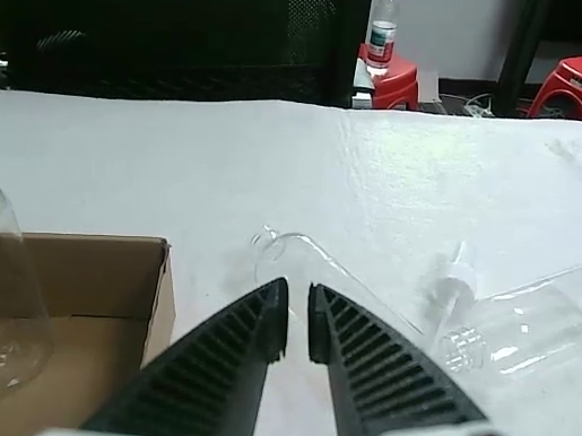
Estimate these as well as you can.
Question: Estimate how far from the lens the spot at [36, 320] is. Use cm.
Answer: 22.6 centimetres.

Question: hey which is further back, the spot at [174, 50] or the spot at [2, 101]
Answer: The spot at [174, 50].

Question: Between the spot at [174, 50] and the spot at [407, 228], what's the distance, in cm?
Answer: 44.5 centimetres.

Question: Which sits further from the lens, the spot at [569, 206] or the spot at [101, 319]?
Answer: The spot at [569, 206].

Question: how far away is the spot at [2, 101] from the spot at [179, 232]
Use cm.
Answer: 23.0 centimetres.

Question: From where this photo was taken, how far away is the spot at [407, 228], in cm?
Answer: 33.8 centimetres.

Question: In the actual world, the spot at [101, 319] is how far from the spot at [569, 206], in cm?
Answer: 32.6 centimetres.

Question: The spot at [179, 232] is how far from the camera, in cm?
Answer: 32.3 centimetres.

